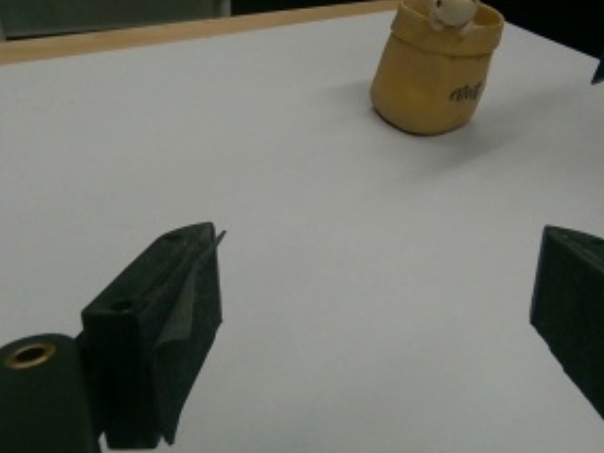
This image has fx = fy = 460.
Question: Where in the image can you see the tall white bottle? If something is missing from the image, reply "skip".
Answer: skip

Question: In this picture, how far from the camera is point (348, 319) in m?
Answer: 0.204 m

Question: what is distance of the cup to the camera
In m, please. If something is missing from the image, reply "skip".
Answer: 0.306 m

